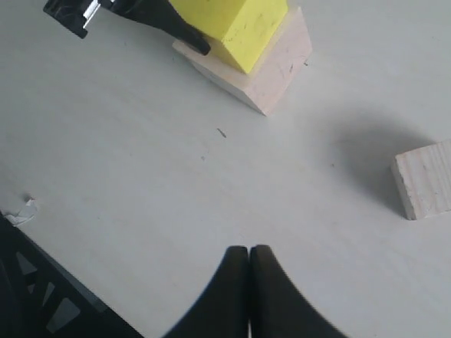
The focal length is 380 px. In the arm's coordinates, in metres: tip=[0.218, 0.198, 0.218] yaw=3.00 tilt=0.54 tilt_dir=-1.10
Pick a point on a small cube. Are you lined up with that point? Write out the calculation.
Small cube: at (437, 175)
Going straight down, the gripper lands at: (325, 225)
Gap right in the picture ≈ 0.084 m
Gap up in the picture ≈ 0.042 m
Picture right, in the arm's axes = (cos(yaw), sin(yaw)) = (cos(3.00), sin(3.00)) = (-0.990, 0.141)
Picture up, in the arm's axes = (-sin(yaw), cos(yaw)) = (-0.141, -0.990)
Move = gap right × picture right + gap up × picture up = 0.084 × (-0.990, 0.141) + 0.042 × (-0.141, -0.990) = (-0.089, -0.030) m
Goal = tip + move = (0.218, 0.198) + (-0.089, -0.030) = (0.129, 0.168) m
Distance to move = √((-0.089)² + (-0.030)²) = 0.094 m
Lined up (within 0.02 m)? 0.094 ≥ 0.02, so no
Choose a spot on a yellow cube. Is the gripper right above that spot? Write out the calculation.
Yellow cube: at (239, 27)
Going straight down, the gripper lands at: (325, 225)
Gap right in the picture ≈ -0.044 m
Gap up in the picture ≈ 0.138 m
Picture right, in the arm's axes = (cos(yaw), sin(yaw)) = (cos(3.00), sin(3.00)) = (-0.990, 0.141)
Picture up, in the arm's axes = (-sin(yaw), cos(yaw)) = (-0.141, -0.990)
Move = gap right × picture right + gap up × picture up = -0.044 × (-0.990, 0.141) + 0.138 × (-0.141, -0.990) = (0.024, -0.143) m
Goal = tip + move = (0.218, 0.198) + (0.024, -0.143) = (0.242, 0.055) m
Distance to move = √(0.024² + (-0.143)²) = 0.145 m
Lined up (within 0.02 m)? 0.145 ≥ 0.02, so no
